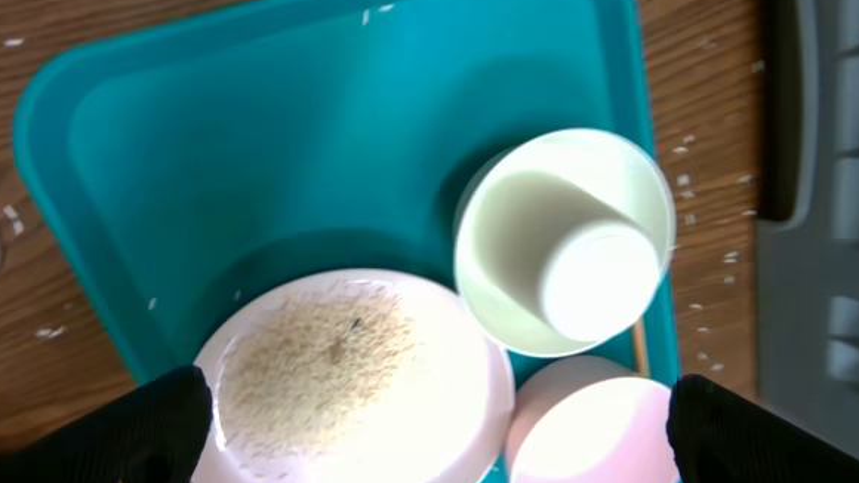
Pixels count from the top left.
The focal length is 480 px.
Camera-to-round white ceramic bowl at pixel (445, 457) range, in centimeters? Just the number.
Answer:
30.6
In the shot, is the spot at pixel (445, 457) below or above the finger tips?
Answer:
below
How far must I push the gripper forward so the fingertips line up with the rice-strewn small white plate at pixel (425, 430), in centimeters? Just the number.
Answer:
14.1
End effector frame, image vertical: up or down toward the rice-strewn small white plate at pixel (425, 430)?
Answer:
down
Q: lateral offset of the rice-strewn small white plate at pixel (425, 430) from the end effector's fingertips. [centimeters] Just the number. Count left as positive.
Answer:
+1.0
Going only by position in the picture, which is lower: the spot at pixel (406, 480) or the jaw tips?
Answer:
the spot at pixel (406, 480)
